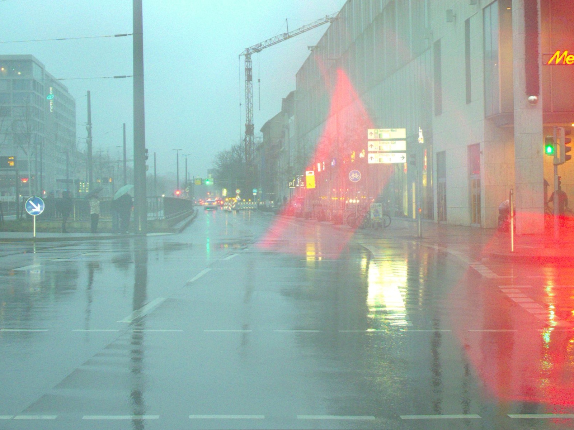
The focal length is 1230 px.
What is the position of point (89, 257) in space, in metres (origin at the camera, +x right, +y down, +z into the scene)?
(-6.36, 1.37, 39.54)

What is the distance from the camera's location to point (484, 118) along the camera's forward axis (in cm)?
5266

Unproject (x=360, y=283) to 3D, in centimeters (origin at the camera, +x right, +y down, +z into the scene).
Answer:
(340, 317, 5681)

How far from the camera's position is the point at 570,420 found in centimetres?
810

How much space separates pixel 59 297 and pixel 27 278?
1.18m

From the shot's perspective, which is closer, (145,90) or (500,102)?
(145,90)

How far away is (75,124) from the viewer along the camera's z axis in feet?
129

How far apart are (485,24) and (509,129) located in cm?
485

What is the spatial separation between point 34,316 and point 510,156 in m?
21.6

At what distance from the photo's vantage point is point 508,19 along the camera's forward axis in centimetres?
4832

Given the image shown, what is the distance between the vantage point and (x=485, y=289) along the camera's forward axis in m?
56.2

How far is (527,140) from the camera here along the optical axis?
45606 millimetres

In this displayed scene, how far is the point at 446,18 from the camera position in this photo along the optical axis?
61.1 meters

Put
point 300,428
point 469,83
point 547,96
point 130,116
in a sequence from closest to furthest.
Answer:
point 300,428 → point 130,116 → point 547,96 → point 469,83

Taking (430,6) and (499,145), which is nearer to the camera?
(499,145)

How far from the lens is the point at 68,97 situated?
39.3 metres

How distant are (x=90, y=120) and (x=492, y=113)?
19.1 m

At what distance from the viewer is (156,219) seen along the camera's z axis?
45.5 m

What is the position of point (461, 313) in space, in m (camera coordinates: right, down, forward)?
(8.04, 4.47, 56.54)

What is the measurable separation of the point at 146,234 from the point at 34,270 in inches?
189

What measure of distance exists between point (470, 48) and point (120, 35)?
17.7 meters

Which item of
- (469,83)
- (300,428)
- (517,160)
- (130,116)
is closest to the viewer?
(300,428)
